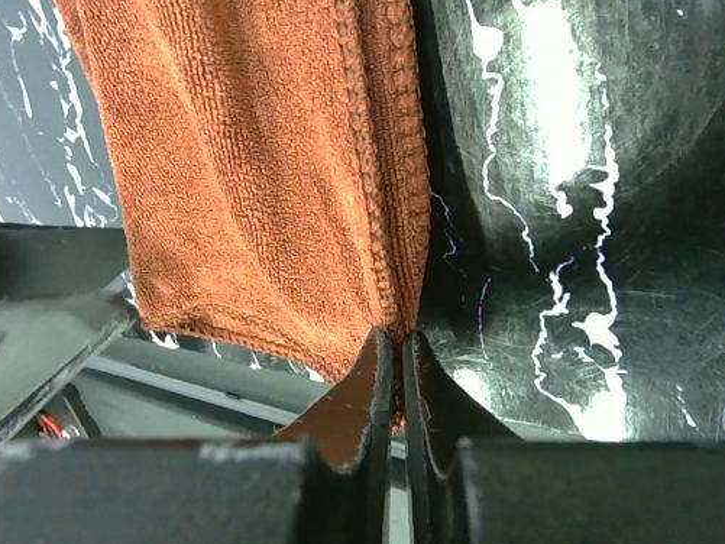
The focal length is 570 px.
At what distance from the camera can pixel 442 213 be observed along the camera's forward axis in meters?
0.143

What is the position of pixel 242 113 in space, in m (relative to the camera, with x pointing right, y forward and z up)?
(-0.033, 0.159, 0.044)

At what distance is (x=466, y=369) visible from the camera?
16.2cm

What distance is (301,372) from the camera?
0.230m

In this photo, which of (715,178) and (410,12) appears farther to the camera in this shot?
(410,12)

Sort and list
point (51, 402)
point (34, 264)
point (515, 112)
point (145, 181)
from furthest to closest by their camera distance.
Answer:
point (51, 402) > point (34, 264) > point (145, 181) > point (515, 112)

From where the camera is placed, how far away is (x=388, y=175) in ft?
0.450

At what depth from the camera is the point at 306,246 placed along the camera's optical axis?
6.59 inches

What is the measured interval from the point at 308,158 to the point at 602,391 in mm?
97

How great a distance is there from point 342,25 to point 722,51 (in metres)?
0.077

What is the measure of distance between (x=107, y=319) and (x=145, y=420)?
0.180 meters

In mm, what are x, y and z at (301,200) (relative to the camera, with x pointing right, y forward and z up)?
(-17, 162, 20)

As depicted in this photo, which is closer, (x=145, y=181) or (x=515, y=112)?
(x=515, y=112)

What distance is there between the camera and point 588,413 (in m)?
0.141

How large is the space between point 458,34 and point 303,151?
5.4 cm

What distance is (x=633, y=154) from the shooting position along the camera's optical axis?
0.106 meters

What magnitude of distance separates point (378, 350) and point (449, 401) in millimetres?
35

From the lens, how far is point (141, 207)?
203 millimetres

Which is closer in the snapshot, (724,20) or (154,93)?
(724,20)

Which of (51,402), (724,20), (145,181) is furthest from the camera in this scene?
(51,402)

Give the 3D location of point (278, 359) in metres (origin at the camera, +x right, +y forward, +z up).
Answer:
(-0.034, 0.234, -0.036)

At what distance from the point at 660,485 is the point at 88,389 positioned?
0.421 metres

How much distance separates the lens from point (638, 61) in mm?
99
